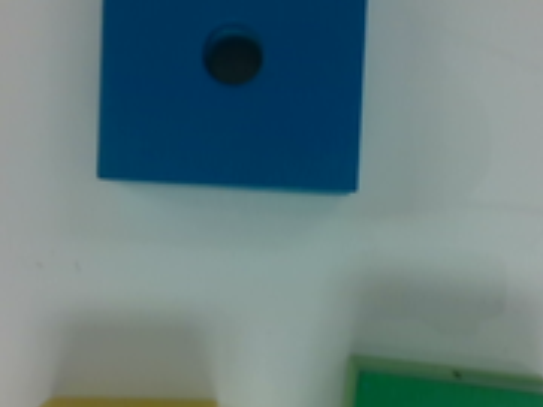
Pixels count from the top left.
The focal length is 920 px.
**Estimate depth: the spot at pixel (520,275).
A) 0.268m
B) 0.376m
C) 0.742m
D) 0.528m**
A

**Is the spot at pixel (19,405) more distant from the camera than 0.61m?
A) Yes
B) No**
B

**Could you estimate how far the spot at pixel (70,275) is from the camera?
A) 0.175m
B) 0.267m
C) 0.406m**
B

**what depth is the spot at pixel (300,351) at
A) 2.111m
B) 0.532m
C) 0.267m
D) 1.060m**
C

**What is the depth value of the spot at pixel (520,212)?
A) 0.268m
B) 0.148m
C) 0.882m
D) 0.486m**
A

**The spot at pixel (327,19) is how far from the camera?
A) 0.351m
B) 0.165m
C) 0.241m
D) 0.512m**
C

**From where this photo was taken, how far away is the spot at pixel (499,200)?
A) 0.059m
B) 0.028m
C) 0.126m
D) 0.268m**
D

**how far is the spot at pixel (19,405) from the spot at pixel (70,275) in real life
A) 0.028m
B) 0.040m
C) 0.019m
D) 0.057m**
B

